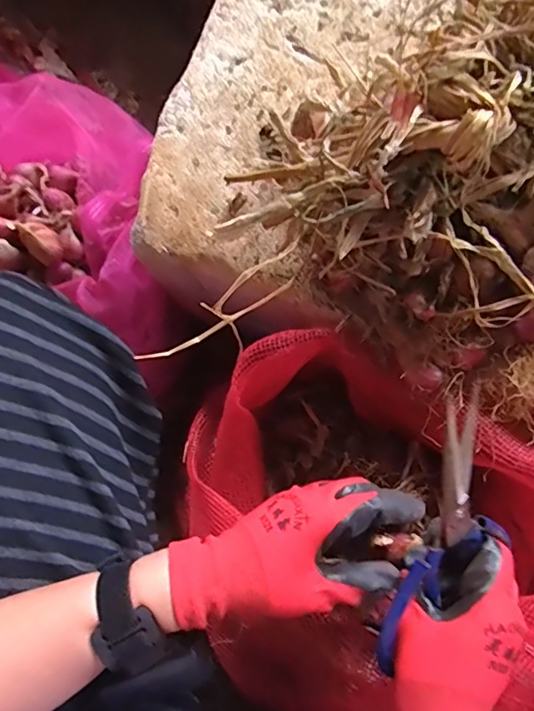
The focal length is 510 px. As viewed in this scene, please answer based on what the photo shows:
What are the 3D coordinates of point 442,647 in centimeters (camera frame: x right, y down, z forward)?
(10.1, 16.8, 26.9)

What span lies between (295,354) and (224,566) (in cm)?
16.8

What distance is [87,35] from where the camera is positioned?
0.92 m

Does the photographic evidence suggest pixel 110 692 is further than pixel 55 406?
No

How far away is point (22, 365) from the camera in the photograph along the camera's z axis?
40.9 cm

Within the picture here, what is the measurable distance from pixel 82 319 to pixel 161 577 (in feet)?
0.77

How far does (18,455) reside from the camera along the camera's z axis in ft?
1.25

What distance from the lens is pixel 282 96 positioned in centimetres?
44.8

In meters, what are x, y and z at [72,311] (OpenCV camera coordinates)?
(-0.160, -0.033, 0.450)

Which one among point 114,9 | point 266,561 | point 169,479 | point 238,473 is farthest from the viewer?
point 114,9

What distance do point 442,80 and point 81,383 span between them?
1.085ft

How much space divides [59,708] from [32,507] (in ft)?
0.43

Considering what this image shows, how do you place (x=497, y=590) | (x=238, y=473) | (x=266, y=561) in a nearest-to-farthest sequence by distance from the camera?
(x=497, y=590) → (x=266, y=561) → (x=238, y=473)

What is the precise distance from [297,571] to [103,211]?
0.41m

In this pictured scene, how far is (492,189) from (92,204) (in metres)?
0.39

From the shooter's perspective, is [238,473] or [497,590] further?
[238,473]

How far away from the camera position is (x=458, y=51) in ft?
0.93

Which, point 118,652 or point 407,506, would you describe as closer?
point 118,652

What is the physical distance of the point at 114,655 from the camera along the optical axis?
0.30 m

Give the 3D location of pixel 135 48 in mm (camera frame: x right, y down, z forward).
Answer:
(-207, -488, 907)

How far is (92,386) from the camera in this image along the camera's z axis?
17.00 inches

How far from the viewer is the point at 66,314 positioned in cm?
44.7

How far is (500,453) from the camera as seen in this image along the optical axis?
385 millimetres
